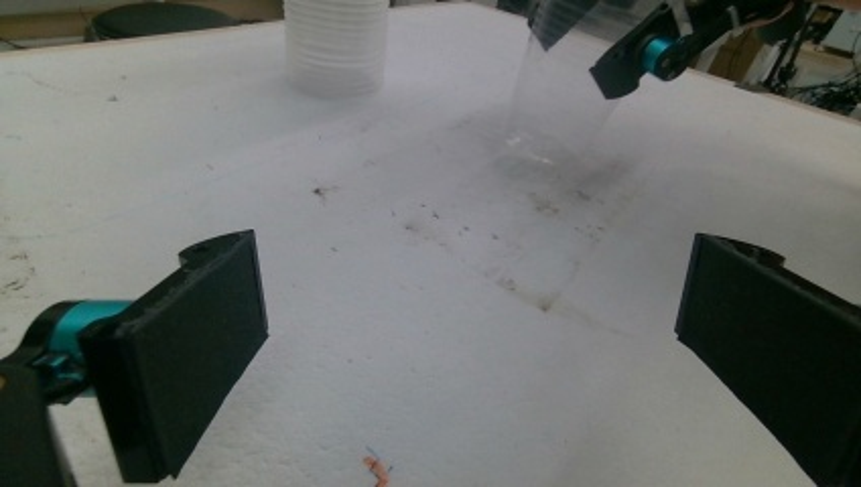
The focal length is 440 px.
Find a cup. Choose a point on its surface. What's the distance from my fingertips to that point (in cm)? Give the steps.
Where the fingertips would meet: pixel (468, 272), depth ≈ 11.4 cm
Cup: pixel (336, 29), depth ≈ 27.8 cm
Ahead = object depth - fingertip depth = 27.8 - 11.4 = 16.4 cm
Right of the fingertips ≈ -7.0 cm
Down from the fingertips ≈ -14.3 cm
Total distance = √(ahead² + right² + down²) = √(16.4² + (-7.0)² + (-14.3)²) = 22.9 cm
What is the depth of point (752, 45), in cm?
260.9
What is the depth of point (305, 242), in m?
0.188
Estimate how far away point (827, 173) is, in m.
0.337
